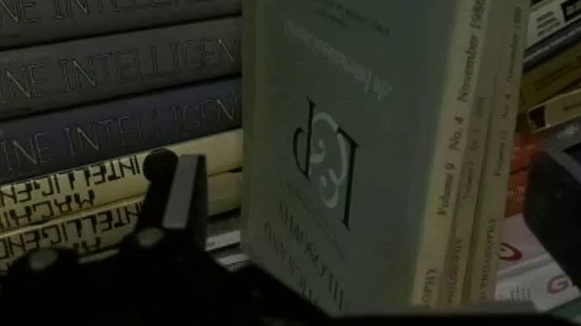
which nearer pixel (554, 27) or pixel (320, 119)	Pixel (320, 119).
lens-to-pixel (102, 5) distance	12.1 in.
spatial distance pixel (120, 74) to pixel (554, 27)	12.7 in.
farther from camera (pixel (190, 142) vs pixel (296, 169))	Pixel (190, 142).
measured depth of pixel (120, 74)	13.0 in.
